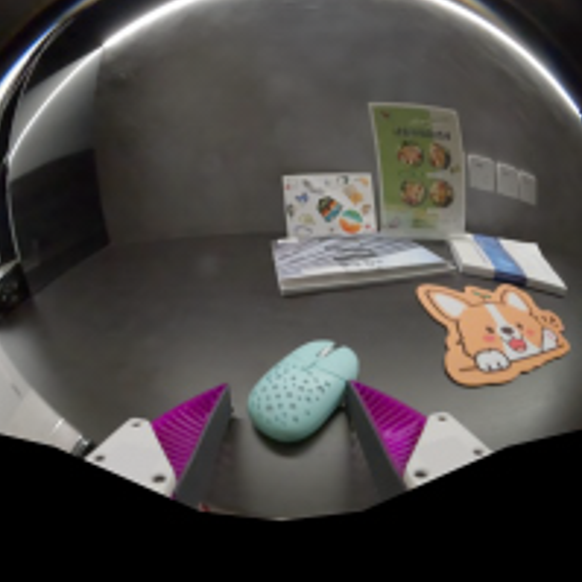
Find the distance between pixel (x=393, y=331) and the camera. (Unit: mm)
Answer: 267 mm
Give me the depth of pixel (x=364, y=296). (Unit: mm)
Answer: 340 mm
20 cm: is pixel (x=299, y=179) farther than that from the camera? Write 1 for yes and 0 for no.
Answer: 1
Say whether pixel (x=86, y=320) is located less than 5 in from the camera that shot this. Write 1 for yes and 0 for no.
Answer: 0
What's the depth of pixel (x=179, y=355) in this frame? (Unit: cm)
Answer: 25.2 cm
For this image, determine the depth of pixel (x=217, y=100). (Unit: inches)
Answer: 20.0 in
